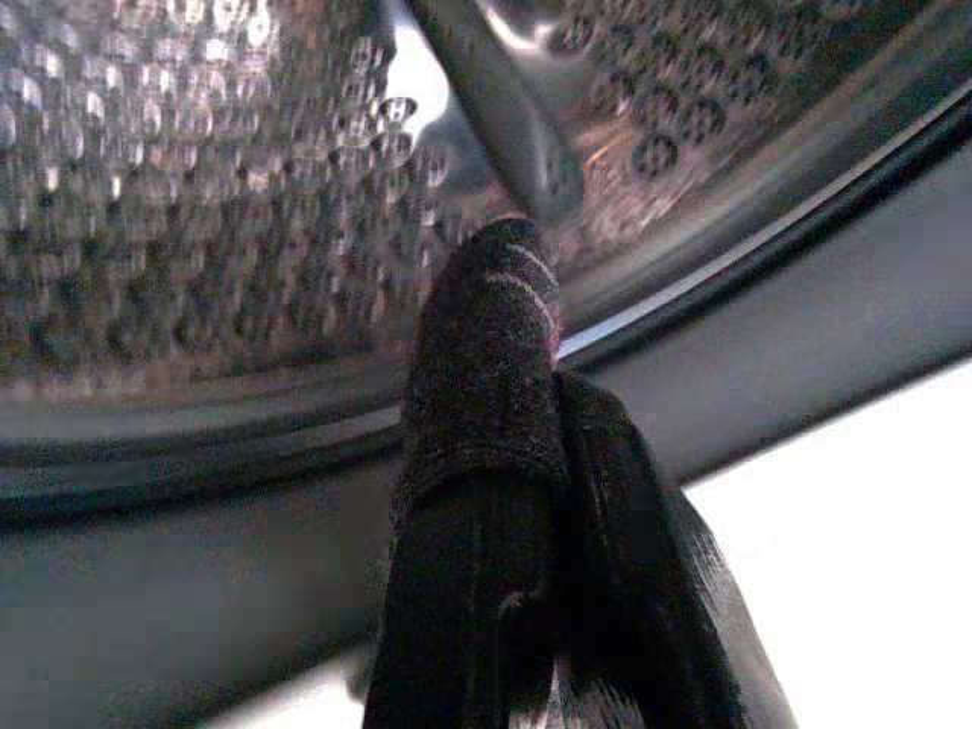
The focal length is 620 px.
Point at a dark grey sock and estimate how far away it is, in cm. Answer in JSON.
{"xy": [480, 401], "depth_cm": 7.1}
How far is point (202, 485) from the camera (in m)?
0.192
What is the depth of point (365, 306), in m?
0.306
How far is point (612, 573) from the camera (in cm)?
5.8
